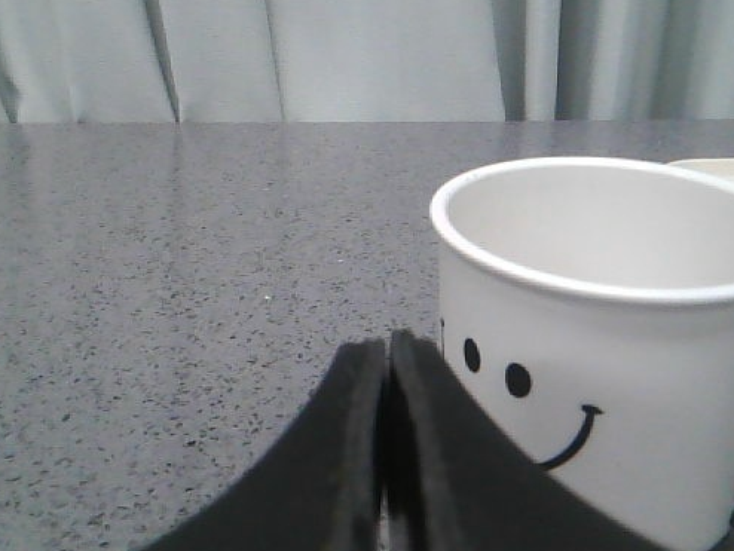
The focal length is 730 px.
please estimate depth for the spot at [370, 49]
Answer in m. 0.585 meters
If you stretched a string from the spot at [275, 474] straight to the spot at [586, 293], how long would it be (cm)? 9.2 centimeters
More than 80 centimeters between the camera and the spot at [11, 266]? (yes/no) no
